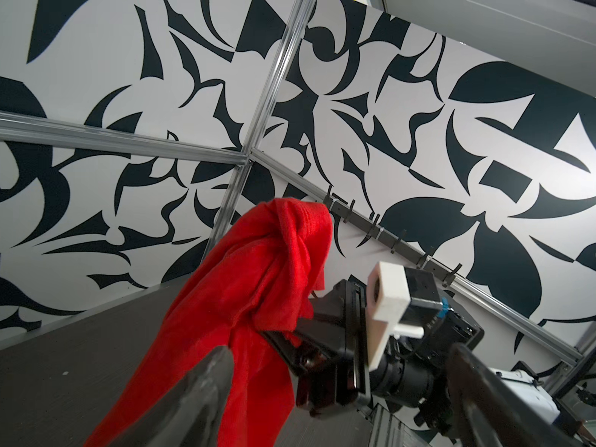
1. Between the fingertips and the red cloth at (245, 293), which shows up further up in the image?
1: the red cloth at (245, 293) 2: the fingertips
1
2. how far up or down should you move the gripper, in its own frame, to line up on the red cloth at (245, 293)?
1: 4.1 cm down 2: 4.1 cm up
1
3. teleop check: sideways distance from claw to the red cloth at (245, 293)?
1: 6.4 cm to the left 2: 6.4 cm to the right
1
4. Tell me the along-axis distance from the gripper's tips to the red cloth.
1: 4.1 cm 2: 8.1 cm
2
